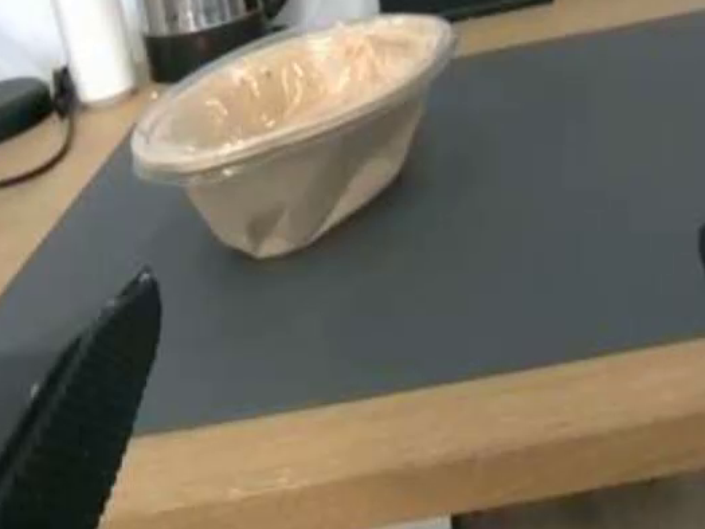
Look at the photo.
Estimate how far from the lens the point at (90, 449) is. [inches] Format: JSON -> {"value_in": 3.9}
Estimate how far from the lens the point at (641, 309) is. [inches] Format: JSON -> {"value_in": 10.5}
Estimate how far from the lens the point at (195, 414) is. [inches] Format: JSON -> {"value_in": 10.9}
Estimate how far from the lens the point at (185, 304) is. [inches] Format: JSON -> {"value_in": 13.7}
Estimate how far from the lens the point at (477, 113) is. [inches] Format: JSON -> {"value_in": 19.2}
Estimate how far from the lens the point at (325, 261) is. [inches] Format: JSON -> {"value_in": 13.9}
